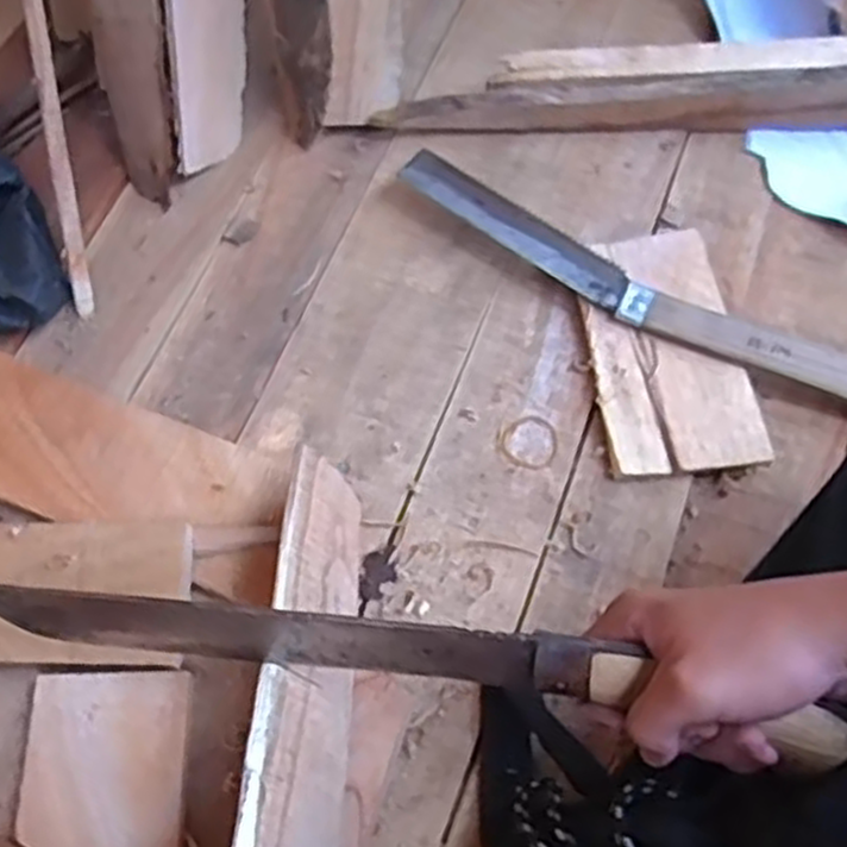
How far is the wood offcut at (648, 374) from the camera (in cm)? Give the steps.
Opposite edges: (641, 236), (696, 472)
Actual size ≈ 16.4 cm
Size in the image = √((696 - 641)² + (472 - 236)²) = 242 px
Focal length ≈ 900 px
Depth = focal length · actual size / size in the image = 900 · 16.4 / 242 = 61.0 cm
